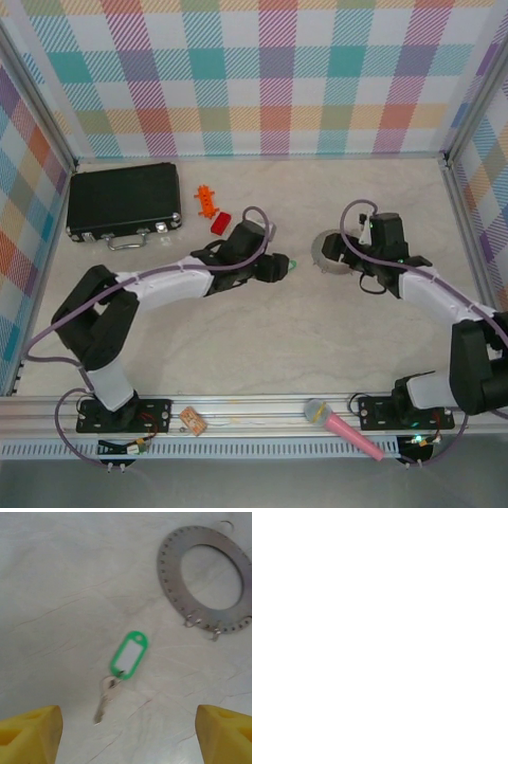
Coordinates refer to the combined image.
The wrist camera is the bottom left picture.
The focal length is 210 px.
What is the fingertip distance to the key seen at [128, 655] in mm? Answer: ~97 mm
